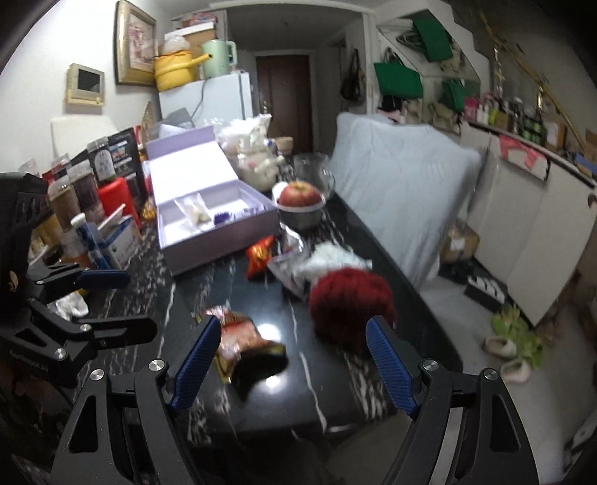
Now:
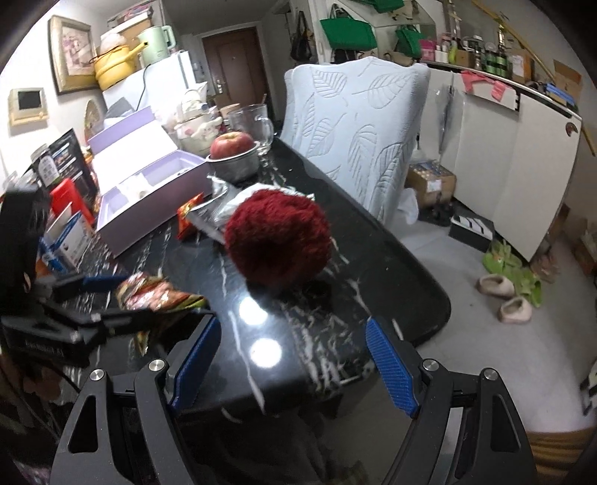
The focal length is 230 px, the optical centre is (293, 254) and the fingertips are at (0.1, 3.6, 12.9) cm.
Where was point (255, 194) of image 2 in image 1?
[345, 269]
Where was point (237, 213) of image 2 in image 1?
[330, 284]
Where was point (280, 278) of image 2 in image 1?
[348, 335]
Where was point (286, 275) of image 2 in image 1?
[354, 335]
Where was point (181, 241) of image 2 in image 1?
[249, 279]
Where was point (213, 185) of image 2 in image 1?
[286, 235]
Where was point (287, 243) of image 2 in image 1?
[366, 315]
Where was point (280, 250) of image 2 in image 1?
[357, 317]
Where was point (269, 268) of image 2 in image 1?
[341, 326]
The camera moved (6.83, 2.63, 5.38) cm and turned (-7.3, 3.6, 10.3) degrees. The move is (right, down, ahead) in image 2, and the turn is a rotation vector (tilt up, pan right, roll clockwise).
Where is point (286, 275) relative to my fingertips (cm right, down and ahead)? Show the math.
Match in image 1: (354, 335)
Lens distortion: too large to triangulate
Depth ≈ 17.5 cm
Right of the camera = (x - centre x) * depth / focal length = (286 - 293) * 17.5 / 230 = -0.5 cm
Down from the camera = (y - centre y) * depth / focal length = (275 - 254) * 17.5 / 230 = 1.6 cm
Offset = (right, down, depth) - fingertips = (-0.5, 1.6, 17.5) - (0.1, 3.6, 12.9) = (-0.6, -2.0, 4.6) cm
Between the fingers? no
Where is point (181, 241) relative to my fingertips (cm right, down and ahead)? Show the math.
Match in image 1: (249, 279)
Lens distortion: too large to triangulate
Depth ≈ 29.2 cm
Right of the camera ≈ -15.5 cm
Down from the camera ≈ -1.9 cm
Offset = (right, down, depth) - fingertips = (-15.5, -1.9, 29.2) - (0.1, 3.6, 12.9) = (-15.6, -5.5, 16.3) cm
Between the fingers? no
